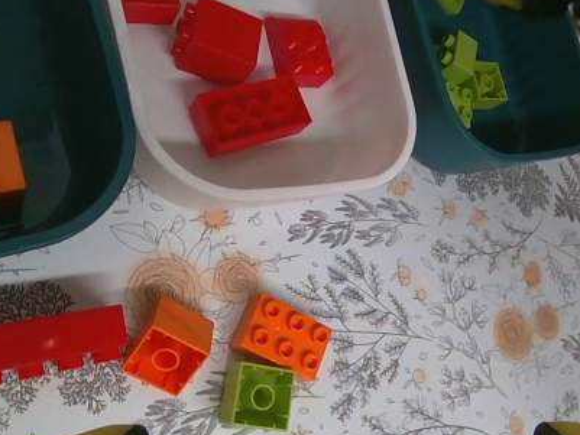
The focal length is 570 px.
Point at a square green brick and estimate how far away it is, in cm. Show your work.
Position in the image: (256, 396)
Opposite edges: (225, 391), (291, 400)
Apparent size = sqrt((291 - 225)^2 + (400 - 391)^2) = 67 px
Physical size: about 3.5 cm
Distance = focal length * physical size / apparent size = 570 * 3.5 / 67 = 29.8 cm
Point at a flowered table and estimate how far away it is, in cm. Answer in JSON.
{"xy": [557, 330], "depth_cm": 44.9}
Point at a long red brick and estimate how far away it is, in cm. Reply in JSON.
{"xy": [44, 341], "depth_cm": 23.7}
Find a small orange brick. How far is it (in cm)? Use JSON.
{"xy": [167, 347], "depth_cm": 27.1}
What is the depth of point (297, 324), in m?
0.312
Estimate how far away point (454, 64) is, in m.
0.405
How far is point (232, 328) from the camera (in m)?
0.313
